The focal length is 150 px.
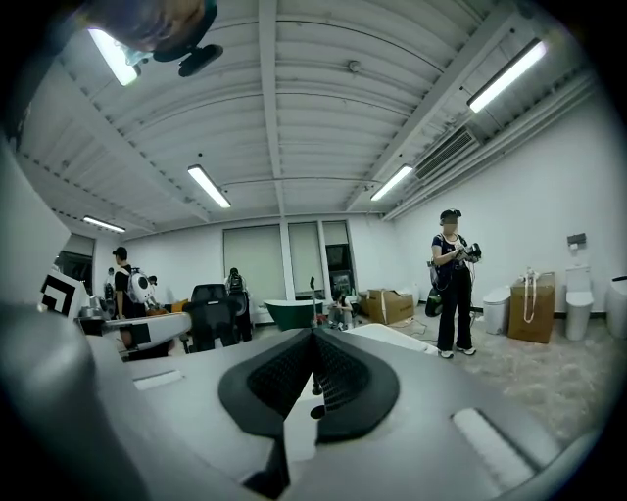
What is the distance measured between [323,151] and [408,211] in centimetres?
280.0

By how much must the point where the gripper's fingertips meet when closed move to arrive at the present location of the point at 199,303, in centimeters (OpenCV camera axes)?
(-94.5, 37.3, 91.4)

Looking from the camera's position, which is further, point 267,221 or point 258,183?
point 267,221

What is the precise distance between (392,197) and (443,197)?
1231 mm

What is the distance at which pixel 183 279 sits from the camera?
3.038m

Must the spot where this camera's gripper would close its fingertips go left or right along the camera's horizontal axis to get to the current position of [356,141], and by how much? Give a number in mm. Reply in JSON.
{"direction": "right", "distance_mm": 600}

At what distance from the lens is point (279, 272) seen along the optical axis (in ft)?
11.795

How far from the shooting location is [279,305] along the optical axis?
270.7 centimetres

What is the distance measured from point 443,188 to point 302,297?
3995 millimetres

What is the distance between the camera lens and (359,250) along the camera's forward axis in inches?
148.49

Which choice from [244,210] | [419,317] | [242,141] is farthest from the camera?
[244,210]

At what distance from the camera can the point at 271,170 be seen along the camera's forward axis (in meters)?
2.169

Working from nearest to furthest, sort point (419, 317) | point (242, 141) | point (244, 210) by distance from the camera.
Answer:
point (242, 141), point (419, 317), point (244, 210)

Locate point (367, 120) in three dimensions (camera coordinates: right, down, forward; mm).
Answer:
(664, -1613, 1384)

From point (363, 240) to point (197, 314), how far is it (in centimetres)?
376.7

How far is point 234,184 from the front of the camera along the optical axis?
6.698 ft

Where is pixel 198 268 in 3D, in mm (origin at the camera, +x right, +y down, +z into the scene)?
(-2893, 395, 3165)

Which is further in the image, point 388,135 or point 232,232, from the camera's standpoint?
point 232,232

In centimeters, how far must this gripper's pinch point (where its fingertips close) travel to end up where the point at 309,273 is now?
361.1

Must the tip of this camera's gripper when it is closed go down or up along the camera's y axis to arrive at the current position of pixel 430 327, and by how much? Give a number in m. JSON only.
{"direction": "down", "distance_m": 1.154}

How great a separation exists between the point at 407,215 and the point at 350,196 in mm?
1659

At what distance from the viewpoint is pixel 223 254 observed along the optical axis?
3.396 m

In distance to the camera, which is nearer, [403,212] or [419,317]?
[419,317]

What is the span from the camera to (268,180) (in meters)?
2.094

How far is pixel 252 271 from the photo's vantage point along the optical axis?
3482mm

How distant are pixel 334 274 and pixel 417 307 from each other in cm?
220.2

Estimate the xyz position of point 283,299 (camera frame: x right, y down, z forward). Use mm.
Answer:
(-734, 1163, 3516)
